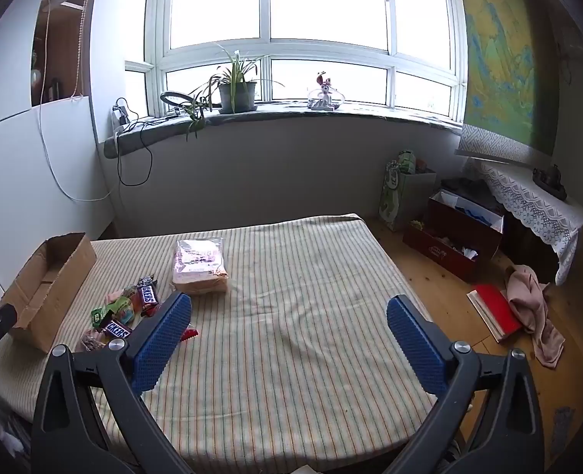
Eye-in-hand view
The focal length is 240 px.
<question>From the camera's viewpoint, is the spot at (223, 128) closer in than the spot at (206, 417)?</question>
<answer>No.</answer>
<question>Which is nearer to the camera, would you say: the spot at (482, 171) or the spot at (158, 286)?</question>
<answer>The spot at (158, 286).</answer>
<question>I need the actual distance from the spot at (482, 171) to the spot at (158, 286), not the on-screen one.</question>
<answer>Somewhere around 50.4 inches.</answer>
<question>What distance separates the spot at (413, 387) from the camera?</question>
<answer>Estimated at 7.9 inches.</answer>
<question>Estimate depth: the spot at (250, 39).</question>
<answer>Around 41.6 inches.</answer>
